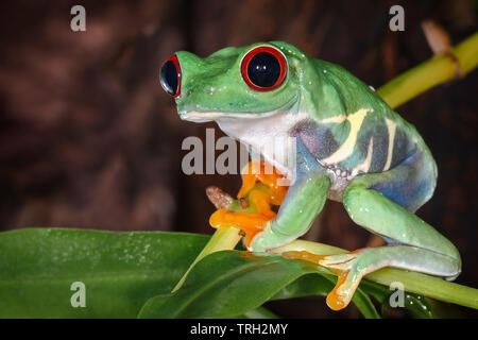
i need the depth for point column 476, row 51
I need it in cm. Just the number.
19.8
Need the closer of the green leaf at column 241, row 287 and the red-eyed tree frog at column 326, row 154 to the camera.
green leaf
Depth estimate for point column 244, row 100, please. I need it in cm. Just the number.
15.0
What's the camera's distance to point column 359, row 117? I need it in cm. Just the number.
16.1
Find the real distance, not the image one, between the green leaf at column 241, row 287 and the red-eyed tree frog at column 326, row 154. I need it in cm. Just the number.
3.5
What is the Euclidean distance between point column 323, row 108 and point column 359, row 117? I need it in cm. Just the number.
0.8
Let me check the distance from point column 244, row 100 to point column 476, row 51. I need it in cm. Just the number.
7.3
How much distance separates the camera from point column 323, row 108? I need it in cm. Just the number.
15.8
